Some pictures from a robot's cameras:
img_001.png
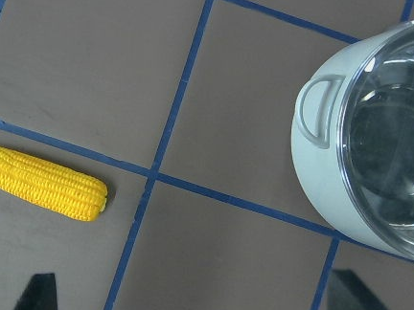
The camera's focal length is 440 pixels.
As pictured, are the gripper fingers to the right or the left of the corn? right
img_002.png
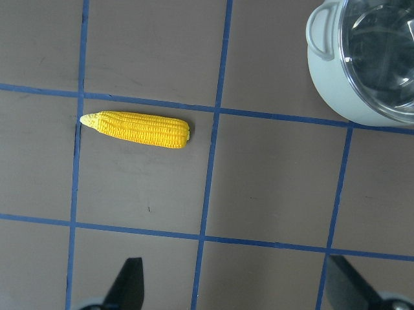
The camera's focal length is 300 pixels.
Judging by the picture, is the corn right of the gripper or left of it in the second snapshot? left
